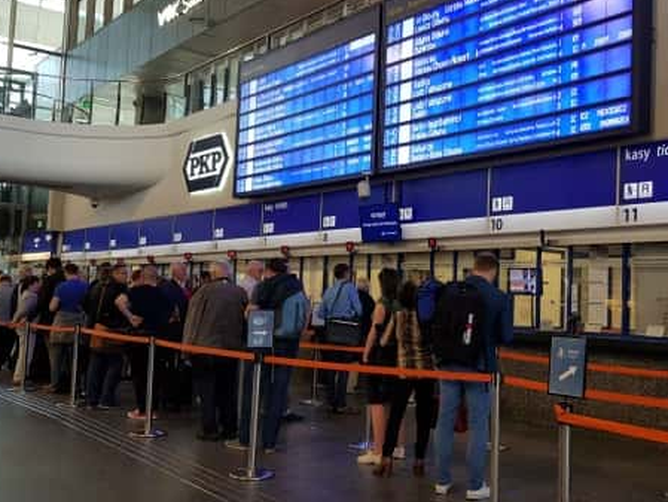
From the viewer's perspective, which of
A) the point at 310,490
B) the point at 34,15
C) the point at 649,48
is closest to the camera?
the point at 310,490

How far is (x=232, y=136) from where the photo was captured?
13.8 meters

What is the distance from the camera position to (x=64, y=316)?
9.68 meters

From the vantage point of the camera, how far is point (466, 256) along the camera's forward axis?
927 centimetres

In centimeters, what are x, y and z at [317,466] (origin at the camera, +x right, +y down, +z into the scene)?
(-12, 166, 592)

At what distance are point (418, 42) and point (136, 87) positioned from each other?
10.6 m

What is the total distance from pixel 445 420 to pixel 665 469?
2122 mm

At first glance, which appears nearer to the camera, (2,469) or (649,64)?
(2,469)

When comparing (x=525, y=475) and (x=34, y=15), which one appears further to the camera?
(x=34, y=15)

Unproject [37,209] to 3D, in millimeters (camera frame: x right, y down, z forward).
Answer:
(-8124, -1143, 22033)

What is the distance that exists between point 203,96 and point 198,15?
1.83 metres

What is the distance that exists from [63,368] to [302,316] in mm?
4810

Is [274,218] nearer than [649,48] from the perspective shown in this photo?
No

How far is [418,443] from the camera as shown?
5851 millimetres

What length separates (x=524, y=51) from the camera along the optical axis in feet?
25.9

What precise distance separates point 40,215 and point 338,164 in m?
14.0

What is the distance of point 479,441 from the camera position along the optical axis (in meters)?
5.00

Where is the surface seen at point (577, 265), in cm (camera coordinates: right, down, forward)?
(255, 15, 782)

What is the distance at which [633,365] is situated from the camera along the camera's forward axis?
22.9 ft

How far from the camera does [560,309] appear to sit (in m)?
8.01

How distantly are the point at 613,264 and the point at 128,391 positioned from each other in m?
6.48

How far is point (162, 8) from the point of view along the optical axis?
16700mm

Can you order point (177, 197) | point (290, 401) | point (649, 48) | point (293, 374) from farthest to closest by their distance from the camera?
point (177, 197), point (293, 374), point (290, 401), point (649, 48)
